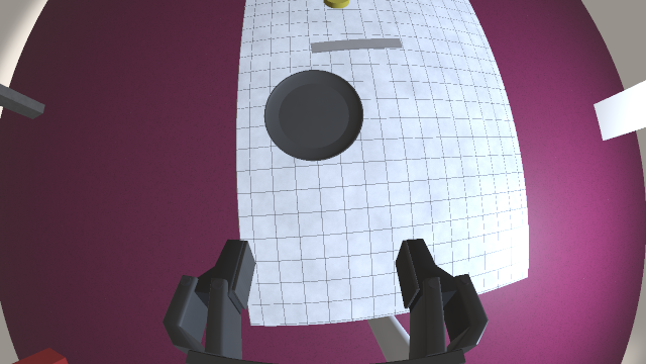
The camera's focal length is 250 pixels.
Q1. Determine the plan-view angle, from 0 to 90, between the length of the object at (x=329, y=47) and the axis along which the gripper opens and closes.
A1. 8°

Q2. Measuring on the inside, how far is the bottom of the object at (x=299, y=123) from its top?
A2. 1.0cm

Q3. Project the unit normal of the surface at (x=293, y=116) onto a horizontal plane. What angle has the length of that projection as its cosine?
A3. 90°

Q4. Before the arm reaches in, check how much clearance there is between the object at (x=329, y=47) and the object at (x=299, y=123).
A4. 5.2cm

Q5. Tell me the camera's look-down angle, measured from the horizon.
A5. 83°

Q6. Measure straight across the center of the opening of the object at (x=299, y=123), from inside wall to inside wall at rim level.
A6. 18.0cm

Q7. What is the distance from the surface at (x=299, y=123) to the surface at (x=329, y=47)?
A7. 18.6cm

